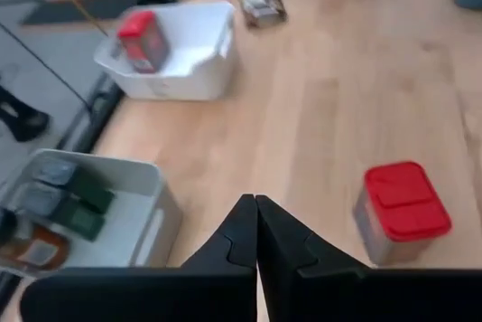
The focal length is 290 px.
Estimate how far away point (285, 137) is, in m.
0.39
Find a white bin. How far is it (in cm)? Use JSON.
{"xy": [192, 77], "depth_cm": 40.6}
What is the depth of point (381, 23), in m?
0.46
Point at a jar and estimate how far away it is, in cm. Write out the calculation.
Pixel: (0, 232)
Opposite edges: (8, 260), (25, 218)
Size in pixels = sqrt((25 - 8)**2 + (260 - 218)**2) = 45 px
Actual size ~ 4.5 cm
Distance = focal length * actual size / size in pixels = 290 * 4.5 / 45 = 29.0 cm
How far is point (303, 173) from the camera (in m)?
0.35
